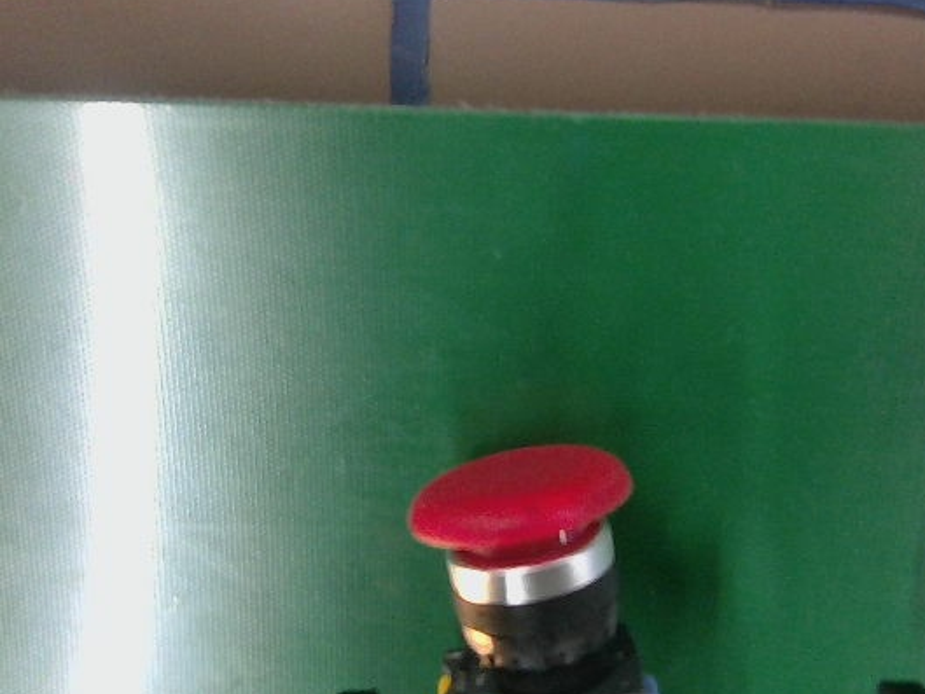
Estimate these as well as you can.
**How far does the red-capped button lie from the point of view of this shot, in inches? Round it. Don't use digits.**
five inches

